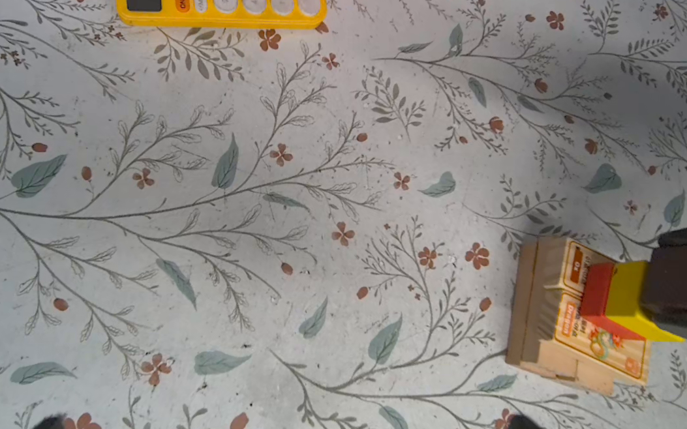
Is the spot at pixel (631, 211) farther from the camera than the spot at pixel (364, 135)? Yep
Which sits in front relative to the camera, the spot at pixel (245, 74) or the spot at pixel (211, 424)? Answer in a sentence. Pretty sure it's the spot at pixel (211, 424).
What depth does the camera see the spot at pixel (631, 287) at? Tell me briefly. 25.1cm or so.
